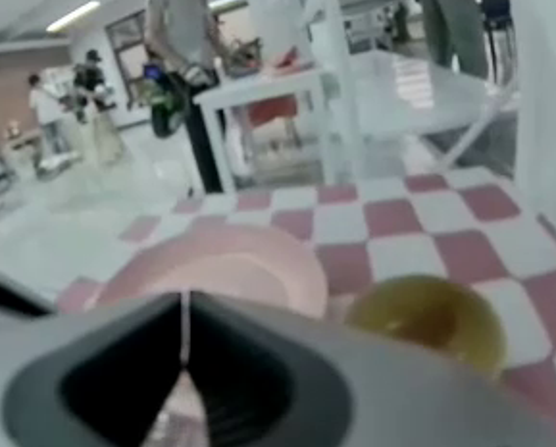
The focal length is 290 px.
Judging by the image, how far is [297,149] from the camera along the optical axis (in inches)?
98.70

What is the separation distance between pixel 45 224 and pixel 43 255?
62.6 centimetres

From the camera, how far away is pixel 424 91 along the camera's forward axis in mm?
1010

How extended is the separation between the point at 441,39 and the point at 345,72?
4.463 feet

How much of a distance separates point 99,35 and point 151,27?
3725 mm

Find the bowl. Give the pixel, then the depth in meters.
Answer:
[429, 322], 0.250 meters

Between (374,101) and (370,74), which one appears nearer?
(374,101)

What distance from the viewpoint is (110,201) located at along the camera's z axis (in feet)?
7.53

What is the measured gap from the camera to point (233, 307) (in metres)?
0.10

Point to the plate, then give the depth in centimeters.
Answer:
[224, 261], 37.8 centimeters

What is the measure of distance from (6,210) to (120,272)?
12.130 feet

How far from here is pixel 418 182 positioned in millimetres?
460

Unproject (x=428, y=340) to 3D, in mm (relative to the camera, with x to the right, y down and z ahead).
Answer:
(128, 99, 248)

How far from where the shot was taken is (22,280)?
1434mm

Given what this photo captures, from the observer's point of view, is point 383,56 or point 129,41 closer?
point 383,56

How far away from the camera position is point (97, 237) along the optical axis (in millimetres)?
1799

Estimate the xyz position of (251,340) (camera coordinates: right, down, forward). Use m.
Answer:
(-0.006, 0.031, 0.078)

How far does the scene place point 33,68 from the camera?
11.556ft

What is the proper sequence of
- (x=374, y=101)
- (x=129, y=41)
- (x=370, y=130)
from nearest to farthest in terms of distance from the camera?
1. (x=370, y=130)
2. (x=374, y=101)
3. (x=129, y=41)
